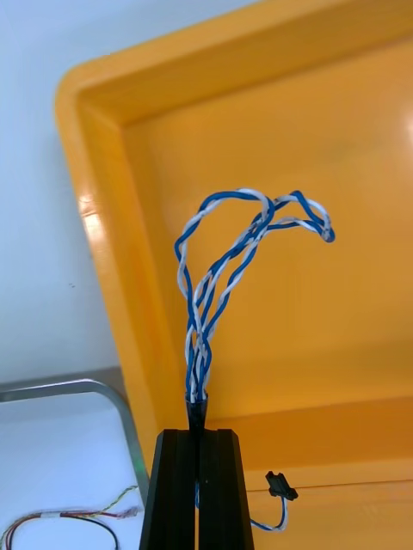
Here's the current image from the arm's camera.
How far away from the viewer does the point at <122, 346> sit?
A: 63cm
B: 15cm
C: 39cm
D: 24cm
D: 24cm

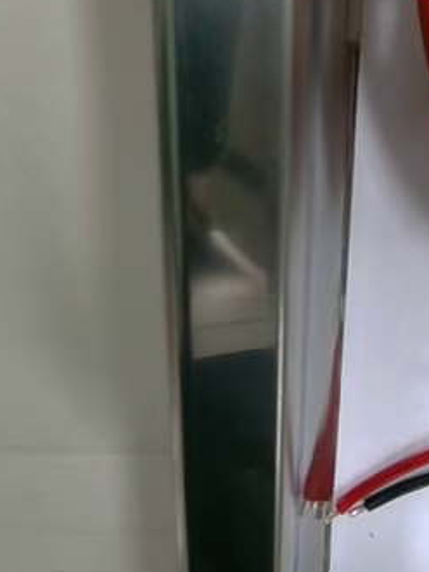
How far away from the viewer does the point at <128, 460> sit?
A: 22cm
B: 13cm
B: 13cm

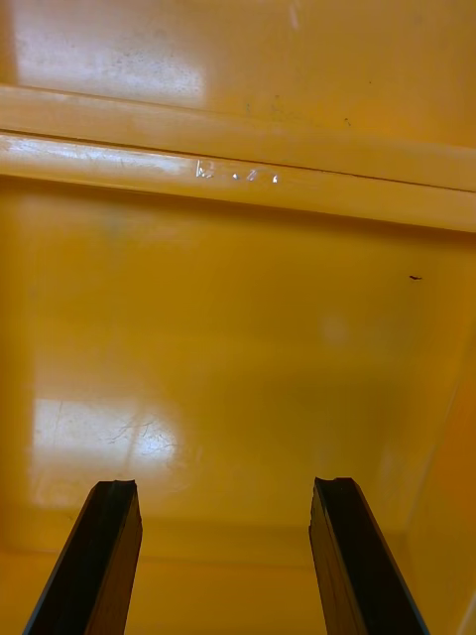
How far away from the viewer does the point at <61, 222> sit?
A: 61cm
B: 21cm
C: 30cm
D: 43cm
B: 21cm

